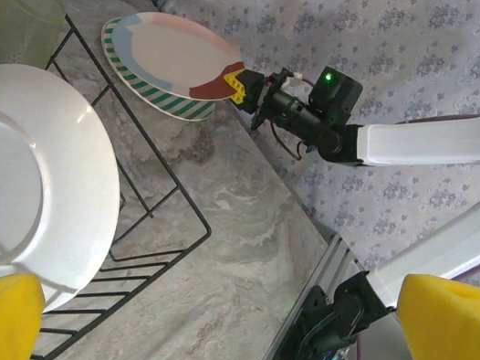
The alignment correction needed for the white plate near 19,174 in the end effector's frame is 5.6 in to the left and 1.8 in down.
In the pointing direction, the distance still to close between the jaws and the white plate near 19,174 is 6.1 in.
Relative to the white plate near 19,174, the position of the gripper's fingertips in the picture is lower.
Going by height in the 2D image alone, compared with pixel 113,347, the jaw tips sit higher.
